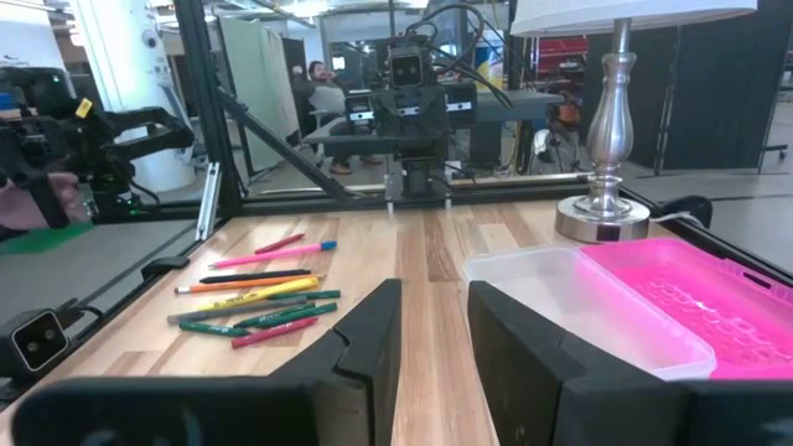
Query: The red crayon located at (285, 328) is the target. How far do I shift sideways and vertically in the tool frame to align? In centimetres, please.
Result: Go 12.6 cm left and 18.7 cm down.
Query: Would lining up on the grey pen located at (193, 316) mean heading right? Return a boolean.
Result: false
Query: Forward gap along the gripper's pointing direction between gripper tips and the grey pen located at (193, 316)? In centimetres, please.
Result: About 28.4 cm along the axis.
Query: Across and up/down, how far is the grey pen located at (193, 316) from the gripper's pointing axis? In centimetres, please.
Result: It's 23.8 cm left and 19.5 cm down.
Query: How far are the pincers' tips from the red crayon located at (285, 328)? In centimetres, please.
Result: Looks like 33.7 cm.
